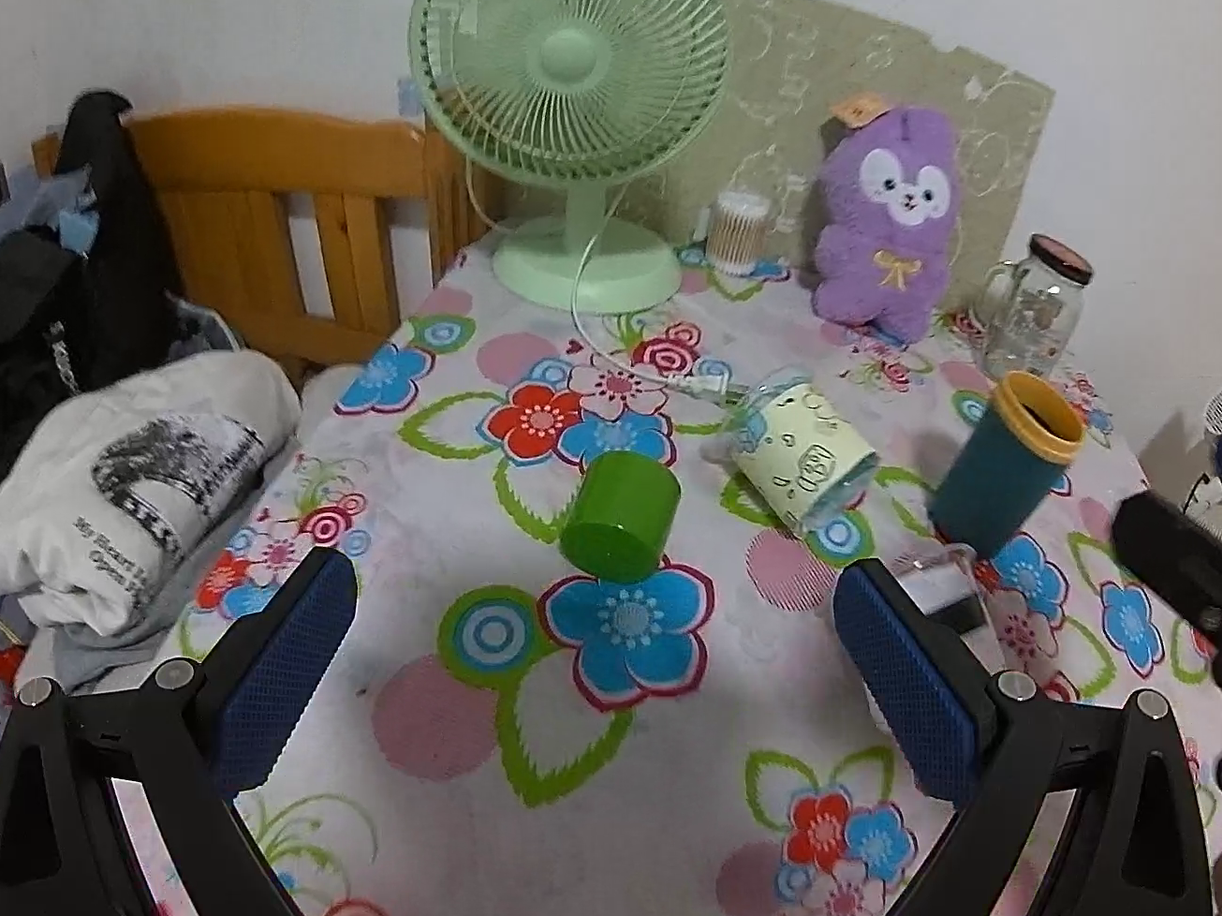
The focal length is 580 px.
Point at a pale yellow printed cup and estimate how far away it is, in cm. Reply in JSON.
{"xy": [802, 462], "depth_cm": 28.5}
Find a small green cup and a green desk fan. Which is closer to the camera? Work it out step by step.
Small green cup: at (621, 518), depth ≈ 25.9 cm
Green desk fan: at (577, 92), depth ≈ 32.7 cm
Comparison: 25.9 < 32.7
Closer to the camera: small green cup
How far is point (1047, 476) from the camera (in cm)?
24.5
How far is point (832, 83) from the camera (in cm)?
46.3
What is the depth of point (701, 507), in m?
0.327
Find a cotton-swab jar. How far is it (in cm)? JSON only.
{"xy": [738, 218], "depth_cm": 52.0}
